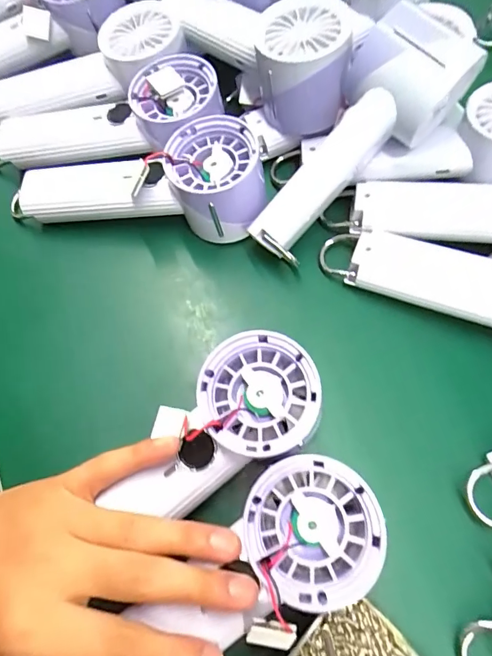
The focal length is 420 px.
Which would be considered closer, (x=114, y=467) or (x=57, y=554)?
(x=57, y=554)

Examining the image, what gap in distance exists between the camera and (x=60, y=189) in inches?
12.55

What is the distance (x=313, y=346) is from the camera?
303 mm

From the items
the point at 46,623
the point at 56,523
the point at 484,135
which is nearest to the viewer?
the point at 46,623

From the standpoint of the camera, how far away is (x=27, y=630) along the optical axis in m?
0.175

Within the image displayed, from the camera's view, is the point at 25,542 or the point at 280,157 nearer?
the point at 25,542

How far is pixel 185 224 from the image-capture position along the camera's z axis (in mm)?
306

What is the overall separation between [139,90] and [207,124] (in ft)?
0.195

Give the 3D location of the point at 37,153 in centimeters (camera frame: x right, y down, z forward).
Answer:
(-16.0, -13.3, 31.4)

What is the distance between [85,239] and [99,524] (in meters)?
0.204

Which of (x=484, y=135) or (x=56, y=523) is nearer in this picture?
(x=56, y=523)

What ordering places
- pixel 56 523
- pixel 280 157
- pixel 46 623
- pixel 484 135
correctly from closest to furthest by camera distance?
pixel 46 623
pixel 56 523
pixel 484 135
pixel 280 157

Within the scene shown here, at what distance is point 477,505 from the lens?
0.245 m

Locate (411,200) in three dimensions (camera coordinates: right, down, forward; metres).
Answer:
(0.115, -0.089, 0.293)

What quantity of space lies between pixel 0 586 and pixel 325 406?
215mm

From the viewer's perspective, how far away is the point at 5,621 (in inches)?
6.90

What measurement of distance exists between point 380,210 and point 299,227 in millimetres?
63

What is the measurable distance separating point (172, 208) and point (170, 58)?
0.107m

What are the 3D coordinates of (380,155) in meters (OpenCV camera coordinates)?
(0.094, -0.122, 0.294)

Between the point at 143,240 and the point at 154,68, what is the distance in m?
0.119

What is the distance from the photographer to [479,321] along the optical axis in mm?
268

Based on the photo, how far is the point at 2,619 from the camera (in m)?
0.176

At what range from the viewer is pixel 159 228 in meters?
0.311
